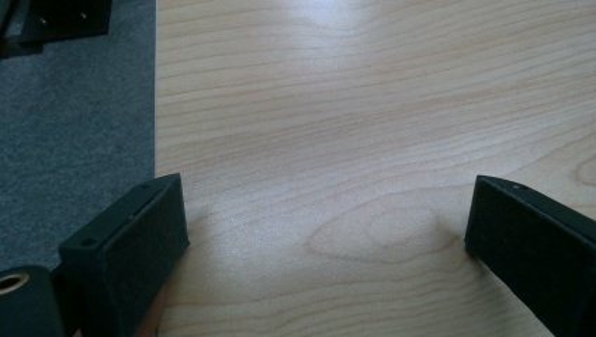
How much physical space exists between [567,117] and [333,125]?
0.09 meters

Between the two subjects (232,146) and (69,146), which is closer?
(232,146)

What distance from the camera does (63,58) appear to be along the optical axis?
1061 mm

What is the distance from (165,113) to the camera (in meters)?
0.12

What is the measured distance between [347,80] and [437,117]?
0.128ft

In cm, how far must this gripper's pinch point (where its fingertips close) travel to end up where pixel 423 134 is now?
4.4

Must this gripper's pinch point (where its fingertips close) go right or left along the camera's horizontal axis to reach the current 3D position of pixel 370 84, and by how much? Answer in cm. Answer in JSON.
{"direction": "right", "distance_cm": 2.1}

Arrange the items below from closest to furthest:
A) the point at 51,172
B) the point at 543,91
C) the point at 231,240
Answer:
1. the point at 231,240
2. the point at 543,91
3. the point at 51,172

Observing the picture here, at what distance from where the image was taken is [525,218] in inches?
2.64

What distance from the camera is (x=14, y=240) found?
76.1 cm

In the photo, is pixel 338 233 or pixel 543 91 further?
pixel 543 91

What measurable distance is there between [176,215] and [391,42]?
0.12m

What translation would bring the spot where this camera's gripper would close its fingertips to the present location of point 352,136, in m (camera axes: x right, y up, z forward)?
(0.011, 0.019, 0.002)

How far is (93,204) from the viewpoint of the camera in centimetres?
80.5

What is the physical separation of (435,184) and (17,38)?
5.044ft

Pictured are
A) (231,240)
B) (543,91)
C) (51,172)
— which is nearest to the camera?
(231,240)

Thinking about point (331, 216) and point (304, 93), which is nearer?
point (331, 216)

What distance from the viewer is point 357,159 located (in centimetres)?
11.1

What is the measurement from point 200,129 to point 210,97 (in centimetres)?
1.6

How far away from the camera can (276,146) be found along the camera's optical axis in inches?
4.48

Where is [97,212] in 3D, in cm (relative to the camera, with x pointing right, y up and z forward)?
(-52.5, -11.5, 79.4)

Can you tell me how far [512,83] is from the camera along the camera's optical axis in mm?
128

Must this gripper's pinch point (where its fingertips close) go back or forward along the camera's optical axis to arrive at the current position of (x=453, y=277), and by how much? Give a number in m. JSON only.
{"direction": "back", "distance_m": 0.022}

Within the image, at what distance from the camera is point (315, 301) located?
89mm

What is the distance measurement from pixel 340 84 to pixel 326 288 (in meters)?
0.08

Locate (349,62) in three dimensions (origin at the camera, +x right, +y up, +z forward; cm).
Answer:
(2.2, 4.7, 13.4)

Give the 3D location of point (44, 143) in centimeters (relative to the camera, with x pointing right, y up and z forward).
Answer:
(-75.0, 7.3, 89.4)
